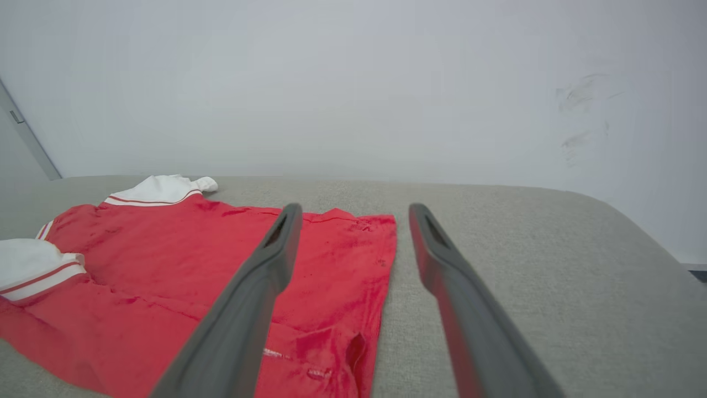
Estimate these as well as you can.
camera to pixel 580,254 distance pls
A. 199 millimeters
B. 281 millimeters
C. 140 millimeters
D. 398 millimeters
B
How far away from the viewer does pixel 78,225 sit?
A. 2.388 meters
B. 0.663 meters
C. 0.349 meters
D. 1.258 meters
C
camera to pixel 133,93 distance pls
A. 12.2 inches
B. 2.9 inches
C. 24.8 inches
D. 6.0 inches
C
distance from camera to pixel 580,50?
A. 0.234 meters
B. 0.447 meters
B
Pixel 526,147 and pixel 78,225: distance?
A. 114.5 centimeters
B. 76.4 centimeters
B
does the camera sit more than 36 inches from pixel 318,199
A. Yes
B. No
B
